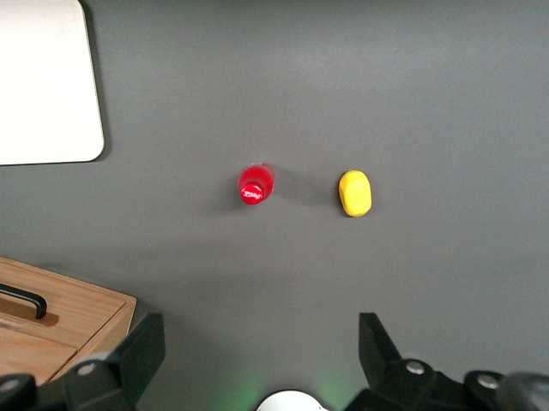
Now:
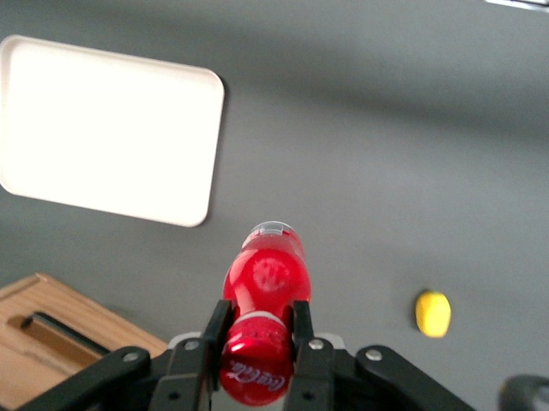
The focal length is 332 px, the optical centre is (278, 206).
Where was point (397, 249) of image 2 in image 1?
[301, 136]
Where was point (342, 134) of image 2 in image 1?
[213, 30]
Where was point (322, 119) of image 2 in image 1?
[189, 19]
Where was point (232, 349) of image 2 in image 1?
moved
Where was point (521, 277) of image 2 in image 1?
[434, 136]
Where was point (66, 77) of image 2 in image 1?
out of view
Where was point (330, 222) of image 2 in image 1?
[227, 124]
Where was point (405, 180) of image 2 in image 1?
[289, 62]
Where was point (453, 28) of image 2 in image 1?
out of view
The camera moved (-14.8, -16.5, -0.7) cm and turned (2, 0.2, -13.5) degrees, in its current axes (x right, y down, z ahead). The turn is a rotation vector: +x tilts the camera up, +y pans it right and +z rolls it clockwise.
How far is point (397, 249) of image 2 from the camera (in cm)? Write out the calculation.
In image 1: (301, 136)
Lens distortion: small
Without the rotation = (301, 136) rotated by (-2, -0.2, 13.5) degrees = (314, 155)
Parallax in y = 155 - 249 = -94 px
Pixels from centre = 155 - 206 = -51 px
Depth = (focal length * move down - pixels from centre * move ahead) / parallax = (332 * (-16.5) - (-51) * (-0.7)) / (-94) = (-5478 - 35.7) / (-94) = -5513.7 / (-94) = 58.7 cm
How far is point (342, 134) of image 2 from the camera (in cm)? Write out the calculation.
In image 1: (213, 30)
Lens distortion: small
Without the rotation = (213, 30) rotated by (-2, -0.2, 13.5) degrees = (254, 34)
Parallax in y = 34 - 134 = -100 px
Pixels from centre = 34 - 206 = -172 px
Depth = (focal length * move down - pixels from centre * move ahead) / parallax = (332 * (-16.5) - (-172) * (-0.7)) / (-100) = (-5478 - 120.4) / (-100) = -5598.4 / (-100) = 56.0 cm
